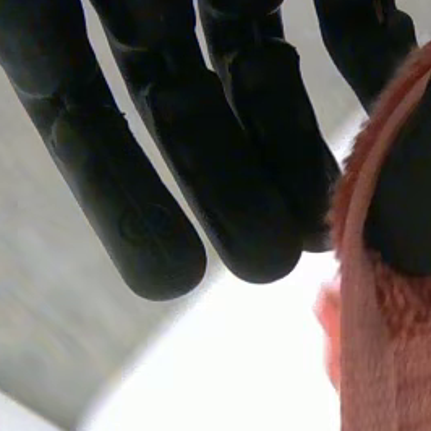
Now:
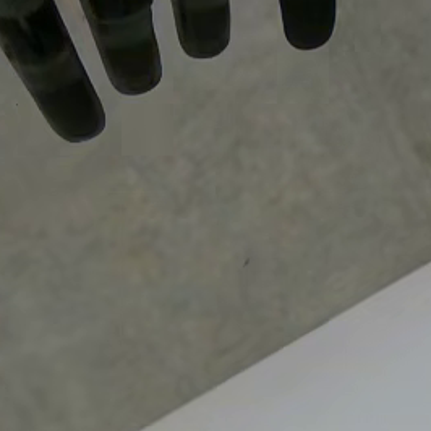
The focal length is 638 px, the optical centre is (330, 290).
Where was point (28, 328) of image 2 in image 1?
[42, 261]
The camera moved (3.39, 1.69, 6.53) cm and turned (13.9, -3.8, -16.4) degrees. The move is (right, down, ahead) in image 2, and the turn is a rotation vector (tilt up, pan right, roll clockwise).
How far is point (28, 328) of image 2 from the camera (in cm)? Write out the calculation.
Same point in image 1: (42, 261)
Lens distortion: small
Corrected for the turn = (42, 261) rotated by (-13.9, 3.8, 16.4) degrees = (88, 341)
Disparity in x = 88 − 28 = 60 px
Pixels from centre = 88 − 330 = -242 px
Depth = (focal length × move right − pixels from centre × move ahead) ÷ disparity = (638 × 3.39 − (-242) × 6.53) ÷ 60 = (2162.82 − (-1580.26)) ÷ 60 = 3743.08 ÷ 60 = 62.4 cm
